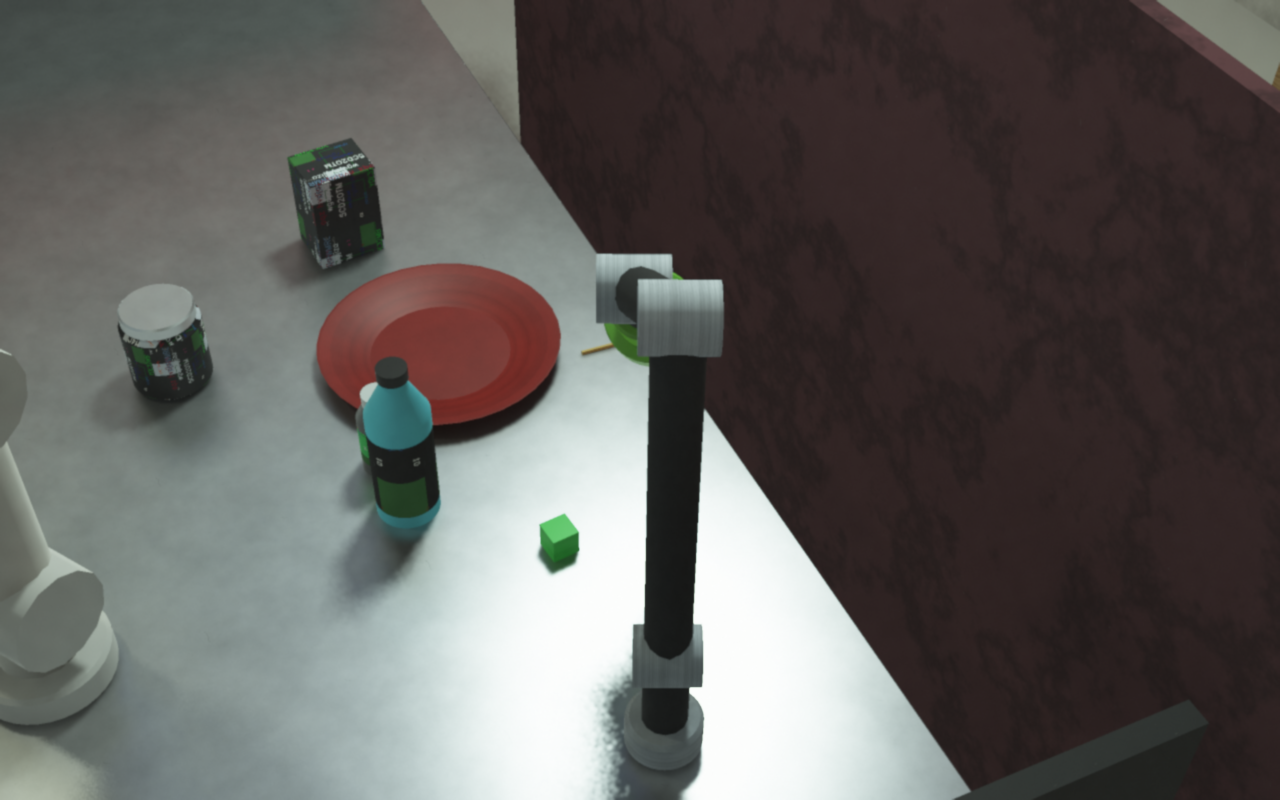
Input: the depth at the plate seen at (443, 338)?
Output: Approximately 172 centimeters.
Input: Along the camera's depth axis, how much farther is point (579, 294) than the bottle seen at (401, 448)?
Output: Close to 34 centimeters.
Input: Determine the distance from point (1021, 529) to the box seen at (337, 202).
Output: I get 84 centimeters.
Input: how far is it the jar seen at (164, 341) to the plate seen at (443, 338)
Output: I'd say 30 centimeters.
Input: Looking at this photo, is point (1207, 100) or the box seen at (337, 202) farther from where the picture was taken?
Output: The box seen at (337, 202) is farther.
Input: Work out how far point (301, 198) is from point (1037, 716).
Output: Estimated: 101 centimeters.
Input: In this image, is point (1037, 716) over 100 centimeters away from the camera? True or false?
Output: True.
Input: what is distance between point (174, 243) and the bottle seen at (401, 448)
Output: Somewhere around 57 centimeters.
